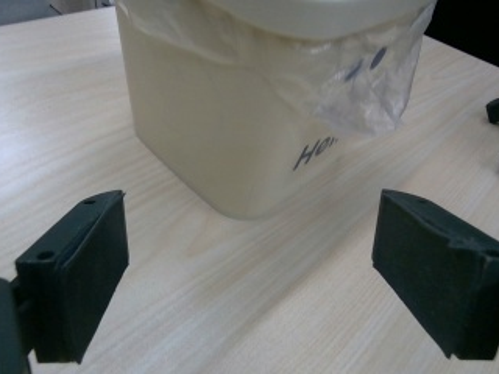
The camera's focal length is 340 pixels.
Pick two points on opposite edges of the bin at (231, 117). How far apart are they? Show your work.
Real size ≈ 18.3 cm
Edge pixels: (131, 109), (404, 109)
Apparent size = 404 - 131 = 273 px
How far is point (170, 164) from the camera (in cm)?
25.2
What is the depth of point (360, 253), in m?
0.229
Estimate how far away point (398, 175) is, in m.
0.288
